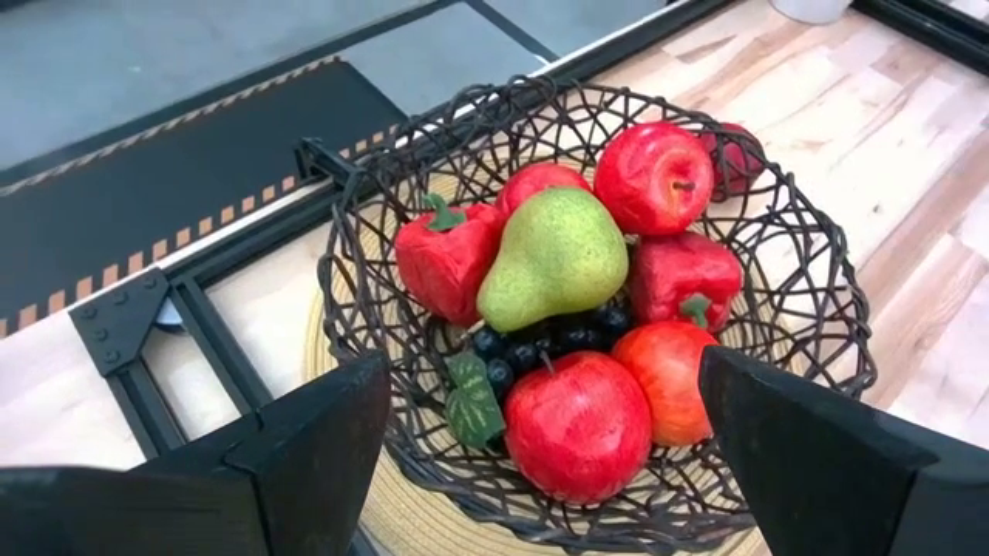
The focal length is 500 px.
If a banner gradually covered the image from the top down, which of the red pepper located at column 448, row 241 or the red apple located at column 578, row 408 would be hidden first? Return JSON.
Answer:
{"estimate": "the red pepper"}
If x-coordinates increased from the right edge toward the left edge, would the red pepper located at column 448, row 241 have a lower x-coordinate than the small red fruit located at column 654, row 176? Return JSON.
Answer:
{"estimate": "no"}
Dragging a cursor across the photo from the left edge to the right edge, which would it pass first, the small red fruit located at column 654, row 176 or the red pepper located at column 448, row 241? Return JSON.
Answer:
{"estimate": "the red pepper"}
